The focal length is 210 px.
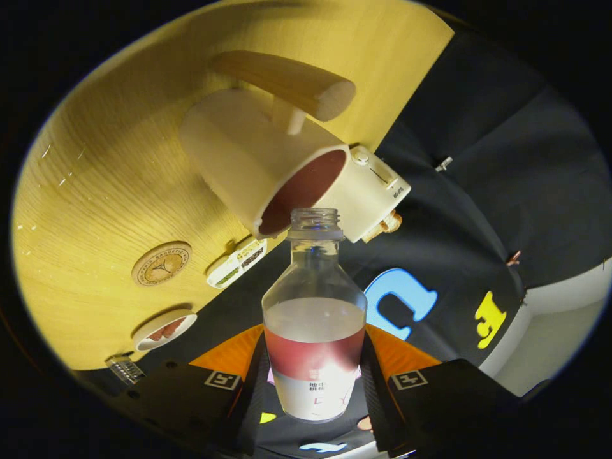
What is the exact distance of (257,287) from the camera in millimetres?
645

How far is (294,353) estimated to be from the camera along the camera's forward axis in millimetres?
92

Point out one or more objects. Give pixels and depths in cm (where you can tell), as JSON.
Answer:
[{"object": "clear plastic bottle", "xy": [313, 319]}, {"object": "cream cylindrical cup", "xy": [262, 169], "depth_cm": 8.5}, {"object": "thick wooden handle", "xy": [288, 80]}, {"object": "light yellow wood-grain tabletop", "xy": [97, 191]}, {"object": "round wooden coaster", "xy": [161, 263], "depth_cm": 20.3}, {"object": "flat white strip", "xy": [237, 261], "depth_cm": 37.6}]

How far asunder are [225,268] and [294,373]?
0.301 metres

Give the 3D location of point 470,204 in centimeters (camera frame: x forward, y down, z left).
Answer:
(87.5, -17.1, -88.7)

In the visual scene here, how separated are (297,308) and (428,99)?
1143mm

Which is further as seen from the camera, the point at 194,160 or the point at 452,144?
the point at 452,144

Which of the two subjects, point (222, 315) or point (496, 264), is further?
point (496, 264)

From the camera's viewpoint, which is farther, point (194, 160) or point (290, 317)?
point (194, 160)

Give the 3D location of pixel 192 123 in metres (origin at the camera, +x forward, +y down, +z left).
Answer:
(0.109, -0.083, 0.078)

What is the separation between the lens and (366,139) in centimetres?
46.6

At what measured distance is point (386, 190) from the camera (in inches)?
14.78

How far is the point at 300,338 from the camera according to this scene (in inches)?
3.59

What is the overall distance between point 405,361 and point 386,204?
33.7 centimetres

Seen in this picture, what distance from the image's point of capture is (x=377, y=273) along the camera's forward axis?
0.732m

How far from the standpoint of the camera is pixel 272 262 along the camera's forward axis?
68.6cm

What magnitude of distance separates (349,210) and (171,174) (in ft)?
1.154

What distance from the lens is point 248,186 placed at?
8.9 cm
